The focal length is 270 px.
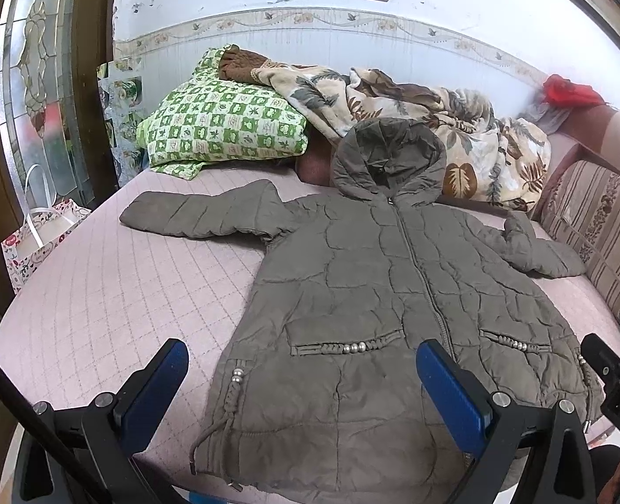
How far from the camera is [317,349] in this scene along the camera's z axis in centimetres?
28.5

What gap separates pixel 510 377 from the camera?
245 mm

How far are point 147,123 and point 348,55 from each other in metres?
0.73

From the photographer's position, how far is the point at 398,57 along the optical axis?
76.6 cm

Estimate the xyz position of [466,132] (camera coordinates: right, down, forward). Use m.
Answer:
(0.515, -0.397, 0.717)

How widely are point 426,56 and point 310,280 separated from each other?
962mm

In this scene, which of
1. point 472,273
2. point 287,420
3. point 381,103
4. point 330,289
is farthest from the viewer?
point 381,103

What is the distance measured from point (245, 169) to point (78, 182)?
727mm

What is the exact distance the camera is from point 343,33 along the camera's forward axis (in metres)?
0.74

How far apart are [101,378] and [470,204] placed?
3.045ft

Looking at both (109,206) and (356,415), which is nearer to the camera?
(356,415)

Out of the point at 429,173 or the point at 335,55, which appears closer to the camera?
the point at 429,173

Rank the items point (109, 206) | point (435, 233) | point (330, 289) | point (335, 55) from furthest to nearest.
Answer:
point (335, 55)
point (109, 206)
point (435, 233)
point (330, 289)

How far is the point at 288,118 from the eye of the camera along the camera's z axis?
24.45 inches

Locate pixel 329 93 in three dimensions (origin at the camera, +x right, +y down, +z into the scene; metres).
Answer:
(0.060, -0.462, 0.690)

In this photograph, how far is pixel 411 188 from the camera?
628 mm

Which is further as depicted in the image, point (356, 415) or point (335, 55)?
point (335, 55)

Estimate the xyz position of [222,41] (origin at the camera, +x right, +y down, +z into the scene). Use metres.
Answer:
(-0.326, -0.819, 0.771)

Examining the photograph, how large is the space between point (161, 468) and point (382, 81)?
1.02 meters

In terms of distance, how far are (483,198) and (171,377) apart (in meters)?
0.84

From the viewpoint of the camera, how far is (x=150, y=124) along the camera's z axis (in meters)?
0.68

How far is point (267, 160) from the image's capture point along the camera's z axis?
783mm

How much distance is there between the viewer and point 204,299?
0.37 m
